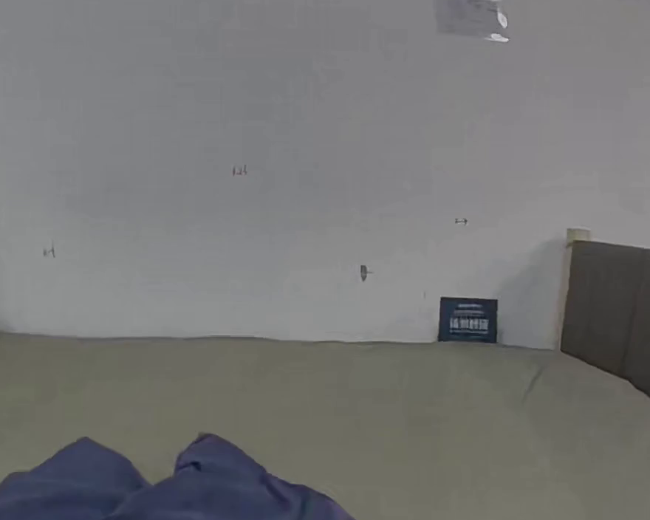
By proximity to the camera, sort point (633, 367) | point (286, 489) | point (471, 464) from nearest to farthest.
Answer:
point (286, 489), point (471, 464), point (633, 367)

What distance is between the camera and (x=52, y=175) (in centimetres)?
114.7

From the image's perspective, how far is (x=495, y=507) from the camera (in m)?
0.396

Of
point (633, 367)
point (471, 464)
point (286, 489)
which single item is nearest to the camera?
point (286, 489)

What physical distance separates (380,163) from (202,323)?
2.219 feet

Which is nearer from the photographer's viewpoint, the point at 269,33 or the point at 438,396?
the point at 438,396

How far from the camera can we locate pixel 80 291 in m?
1.171

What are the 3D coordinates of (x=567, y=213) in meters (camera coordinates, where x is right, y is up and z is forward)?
(0.726, 0.171, 1.153)

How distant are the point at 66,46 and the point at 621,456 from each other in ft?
5.634

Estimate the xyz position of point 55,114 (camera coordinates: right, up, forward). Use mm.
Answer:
(-825, 519, 1134)

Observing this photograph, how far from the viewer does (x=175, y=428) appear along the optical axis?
0.562 metres

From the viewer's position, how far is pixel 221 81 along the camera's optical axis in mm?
1132

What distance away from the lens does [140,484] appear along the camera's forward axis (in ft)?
1.315

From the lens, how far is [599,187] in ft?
3.762

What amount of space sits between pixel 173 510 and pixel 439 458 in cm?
35.2

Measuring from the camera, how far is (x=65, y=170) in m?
1.146

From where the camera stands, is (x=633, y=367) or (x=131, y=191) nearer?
(x=633, y=367)

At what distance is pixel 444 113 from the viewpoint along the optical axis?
113.9 centimetres

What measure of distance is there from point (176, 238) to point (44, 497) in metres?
0.898

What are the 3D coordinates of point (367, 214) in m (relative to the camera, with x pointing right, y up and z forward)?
(0.117, 0.126, 1.160)

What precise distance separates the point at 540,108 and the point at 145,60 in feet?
3.787

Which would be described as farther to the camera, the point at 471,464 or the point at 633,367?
the point at 633,367

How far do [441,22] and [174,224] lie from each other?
38.61 inches
